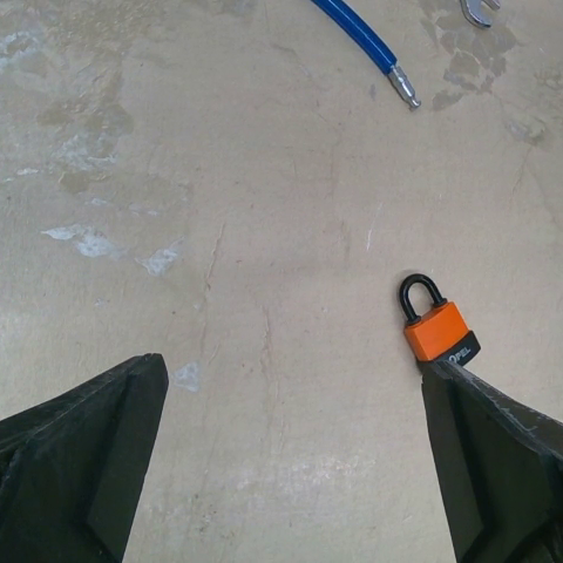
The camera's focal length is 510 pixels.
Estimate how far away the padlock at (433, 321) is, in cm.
37.2
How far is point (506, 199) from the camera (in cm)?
41.0
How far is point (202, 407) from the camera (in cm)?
30.0
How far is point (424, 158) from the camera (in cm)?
37.7
